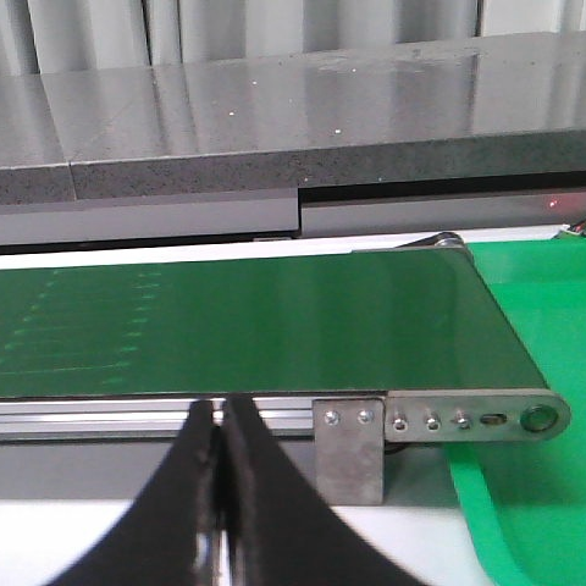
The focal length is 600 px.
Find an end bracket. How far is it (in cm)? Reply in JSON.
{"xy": [350, 449], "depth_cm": 30.1}
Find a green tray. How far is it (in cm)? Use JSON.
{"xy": [537, 512], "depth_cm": 30.0}
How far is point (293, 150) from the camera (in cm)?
56.0
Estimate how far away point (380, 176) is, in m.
0.563
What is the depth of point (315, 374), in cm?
30.4
